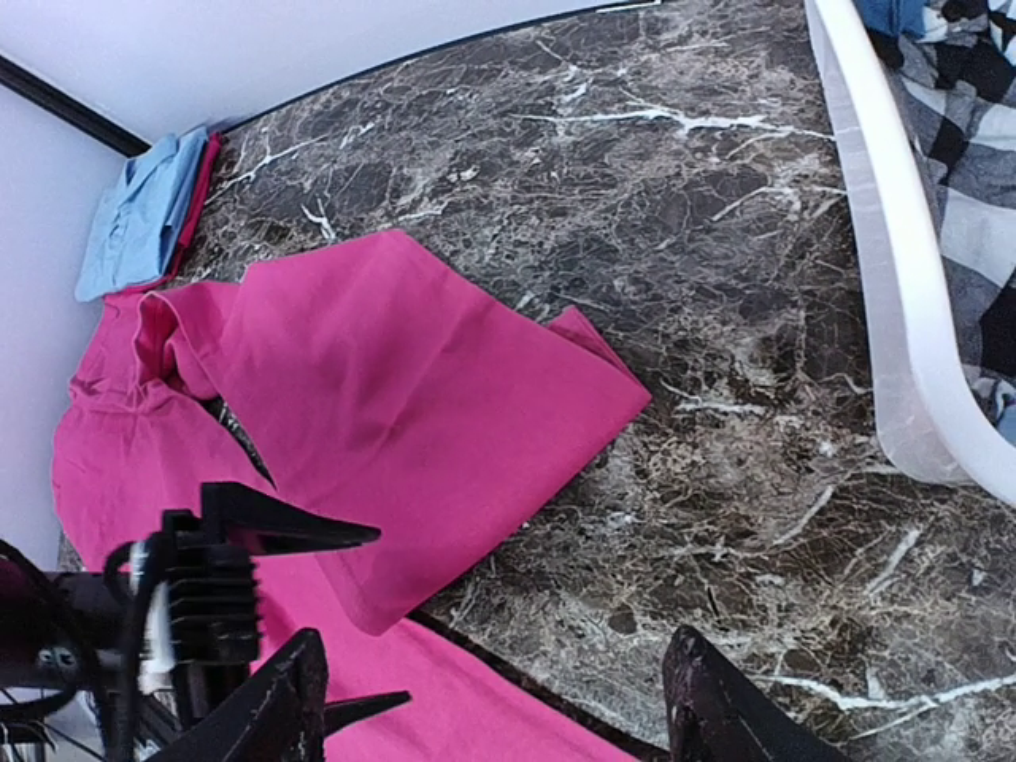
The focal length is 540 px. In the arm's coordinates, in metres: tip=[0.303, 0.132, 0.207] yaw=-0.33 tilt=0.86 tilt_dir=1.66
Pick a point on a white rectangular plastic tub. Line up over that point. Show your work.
White rectangular plastic tub: pixel (937, 435)
Spot straight below the gripper: (662, 586)
Error right in the picture ≈ 0.095 m
Error up in the picture ≈ 0.038 m
Picture right, in the arm's axes = (cos(yaw), sin(yaw)) = (cos(-0.33), sin(-0.33)) = (0.946, -0.324)
Picture up, in the arm's axes = (-sin(yaw), cos(yaw)) = (0.324, 0.946)
Move = error right · picture right + error up · picture up = 0.095 · (0.946, -0.324) + 0.038 · (0.324, 0.946) = (0.102, 0.005) m
New position = tip + move = (0.303, 0.132) + (0.102, 0.005) = (0.405, 0.137) m
Distance to move = √(0.102² + 0.005²) = 0.102 m
Lined up before the move (within 0.02 m)? 0.102 ≥ 0.02, so no
